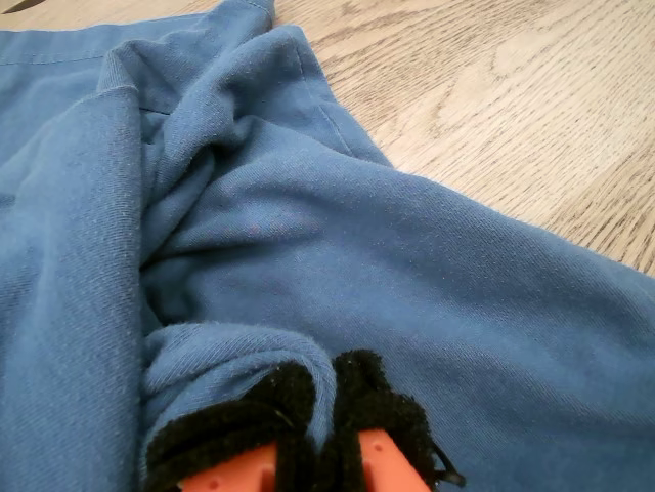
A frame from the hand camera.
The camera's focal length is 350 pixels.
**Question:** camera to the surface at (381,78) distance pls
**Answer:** 15.5cm

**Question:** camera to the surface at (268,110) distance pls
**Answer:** 15.1cm

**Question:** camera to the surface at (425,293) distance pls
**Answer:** 11.7cm

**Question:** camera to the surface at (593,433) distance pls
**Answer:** 9.9cm

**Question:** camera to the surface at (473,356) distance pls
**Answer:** 10.9cm

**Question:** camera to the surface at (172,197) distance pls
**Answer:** 13.3cm

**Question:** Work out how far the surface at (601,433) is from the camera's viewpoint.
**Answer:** 9.9cm

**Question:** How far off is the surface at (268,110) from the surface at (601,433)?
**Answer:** 15.9cm

